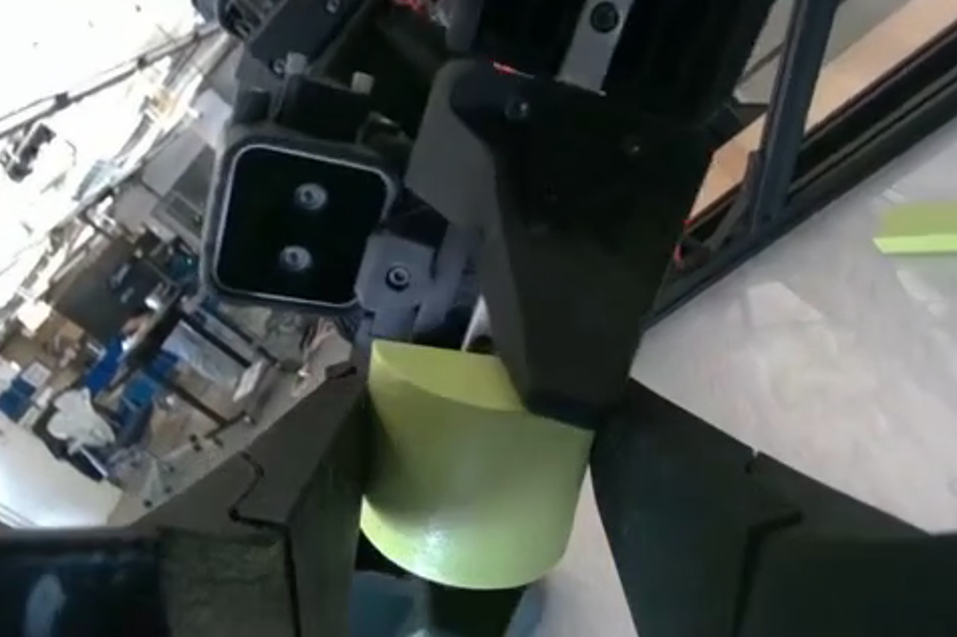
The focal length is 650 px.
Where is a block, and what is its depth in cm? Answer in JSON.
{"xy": [462, 468], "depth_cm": 9.7}
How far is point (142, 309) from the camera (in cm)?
444.4
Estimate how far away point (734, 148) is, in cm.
60.5
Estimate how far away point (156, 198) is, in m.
4.652
